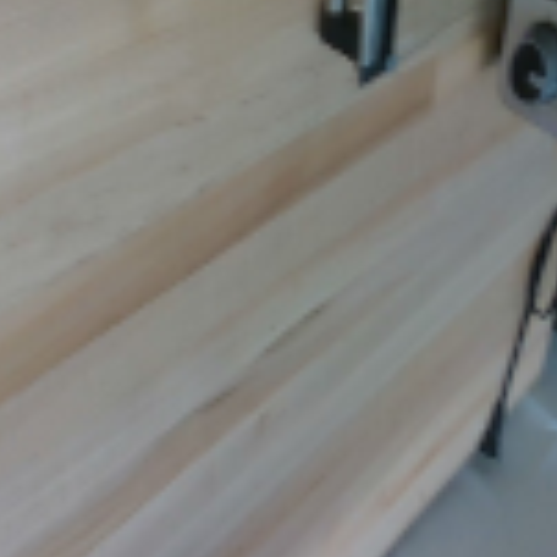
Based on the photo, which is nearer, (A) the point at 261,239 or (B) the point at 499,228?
(A) the point at 261,239

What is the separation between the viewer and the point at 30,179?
312mm

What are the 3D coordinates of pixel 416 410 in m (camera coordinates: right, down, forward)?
(0.134, 0.096, 0.658)

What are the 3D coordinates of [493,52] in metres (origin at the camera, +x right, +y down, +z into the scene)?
(0.170, -0.134, 0.543)

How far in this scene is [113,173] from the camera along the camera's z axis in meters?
0.341

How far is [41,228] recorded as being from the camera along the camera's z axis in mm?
324

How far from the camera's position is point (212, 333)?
425 millimetres

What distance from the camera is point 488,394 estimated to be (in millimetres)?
773

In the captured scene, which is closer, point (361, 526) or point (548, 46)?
point (548, 46)

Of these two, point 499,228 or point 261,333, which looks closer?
point 261,333

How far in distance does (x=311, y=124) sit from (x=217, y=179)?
7.3cm

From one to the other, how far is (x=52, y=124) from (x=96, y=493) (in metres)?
0.172

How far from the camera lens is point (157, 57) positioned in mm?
337

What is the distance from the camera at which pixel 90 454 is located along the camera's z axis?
38.9cm

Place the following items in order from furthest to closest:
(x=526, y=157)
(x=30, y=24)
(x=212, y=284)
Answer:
1. (x=526, y=157)
2. (x=212, y=284)
3. (x=30, y=24)

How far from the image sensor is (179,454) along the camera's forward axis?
17.34 inches

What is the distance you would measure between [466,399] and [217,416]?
0.372 meters

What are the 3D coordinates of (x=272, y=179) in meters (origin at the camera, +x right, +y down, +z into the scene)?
(-0.003, -0.046, 0.419)

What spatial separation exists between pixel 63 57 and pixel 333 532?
42.6 centimetres

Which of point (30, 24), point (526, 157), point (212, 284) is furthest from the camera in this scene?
point (526, 157)

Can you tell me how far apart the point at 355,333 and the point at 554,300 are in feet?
1.237

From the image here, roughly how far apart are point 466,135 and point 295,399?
215mm

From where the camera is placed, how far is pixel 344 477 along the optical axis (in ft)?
1.975
